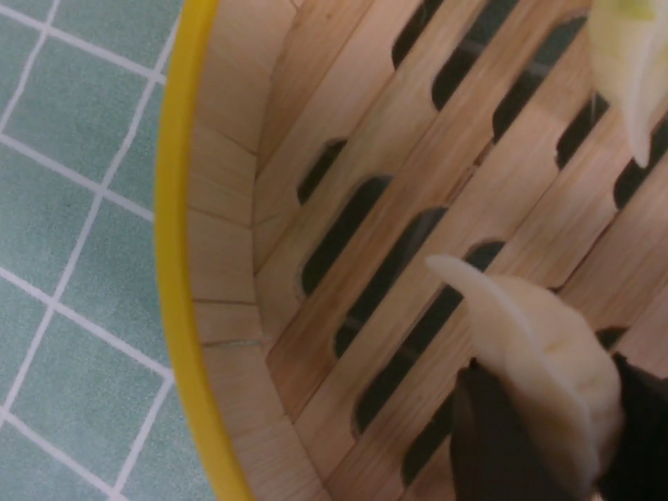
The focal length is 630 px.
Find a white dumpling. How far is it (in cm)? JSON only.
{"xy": [539, 350], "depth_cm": 10.2}
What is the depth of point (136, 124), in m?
0.193
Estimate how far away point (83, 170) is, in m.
0.199
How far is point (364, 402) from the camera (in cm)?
15.1
